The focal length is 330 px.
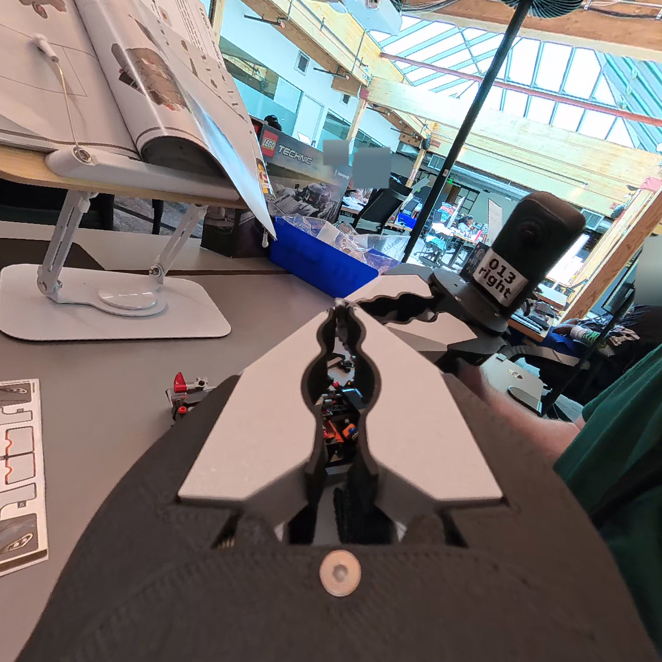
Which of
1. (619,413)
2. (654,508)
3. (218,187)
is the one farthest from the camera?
(218,187)

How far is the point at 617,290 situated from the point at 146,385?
2.241m

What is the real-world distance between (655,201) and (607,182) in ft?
7.905

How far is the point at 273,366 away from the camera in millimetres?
98

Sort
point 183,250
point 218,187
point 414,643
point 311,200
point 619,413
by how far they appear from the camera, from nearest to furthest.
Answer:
point 414,643, point 619,413, point 218,187, point 183,250, point 311,200

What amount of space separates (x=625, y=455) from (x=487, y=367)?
0.478 meters

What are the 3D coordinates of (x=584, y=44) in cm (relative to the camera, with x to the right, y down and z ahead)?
(252.3, -282.2, 332.2)

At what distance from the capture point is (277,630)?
42mm

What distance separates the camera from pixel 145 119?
292 millimetres

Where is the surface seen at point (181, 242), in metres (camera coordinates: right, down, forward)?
(-0.203, -0.117, 0.461)

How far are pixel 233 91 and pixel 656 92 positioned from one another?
5.788m

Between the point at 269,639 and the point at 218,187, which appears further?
the point at 218,187

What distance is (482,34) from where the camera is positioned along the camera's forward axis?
15.886 feet

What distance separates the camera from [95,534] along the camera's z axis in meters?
0.057

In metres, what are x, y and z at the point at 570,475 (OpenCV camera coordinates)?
(0.217, 0.132, 0.282)

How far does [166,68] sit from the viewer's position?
12.58 inches

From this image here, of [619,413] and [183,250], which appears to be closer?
[619,413]

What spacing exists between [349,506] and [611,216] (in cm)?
647.2

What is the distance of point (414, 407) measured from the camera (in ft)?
0.269

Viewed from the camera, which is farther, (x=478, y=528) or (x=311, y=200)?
(x=311, y=200)

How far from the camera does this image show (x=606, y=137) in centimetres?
485.1

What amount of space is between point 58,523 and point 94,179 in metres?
0.258

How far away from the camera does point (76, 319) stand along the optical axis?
364 millimetres
